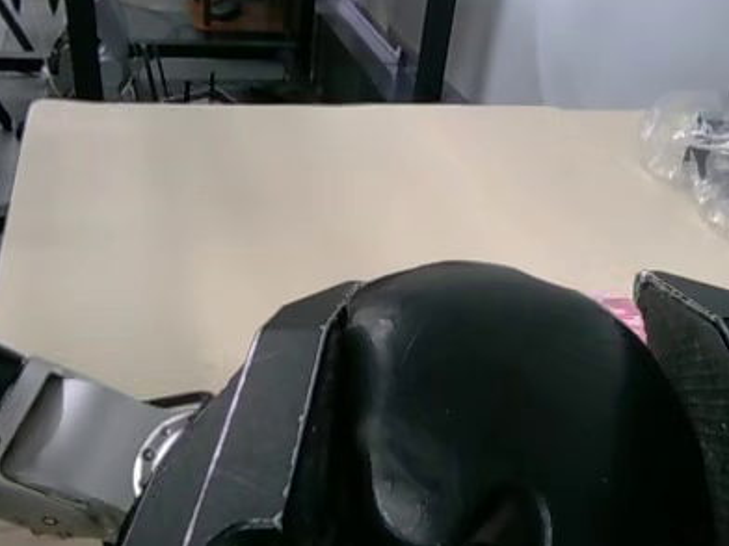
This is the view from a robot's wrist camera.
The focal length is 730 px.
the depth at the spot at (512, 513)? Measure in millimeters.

It's roughly 66 mm from the lens.

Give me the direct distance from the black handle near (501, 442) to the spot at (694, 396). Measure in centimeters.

It comes to 2.3 cm.

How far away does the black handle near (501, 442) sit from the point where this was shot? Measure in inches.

It's roughly 2.7 in from the lens.

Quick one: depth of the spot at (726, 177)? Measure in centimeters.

Roughly 70.7 cm.

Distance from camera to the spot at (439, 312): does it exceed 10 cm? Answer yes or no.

No.

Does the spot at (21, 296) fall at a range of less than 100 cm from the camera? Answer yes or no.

Yes.

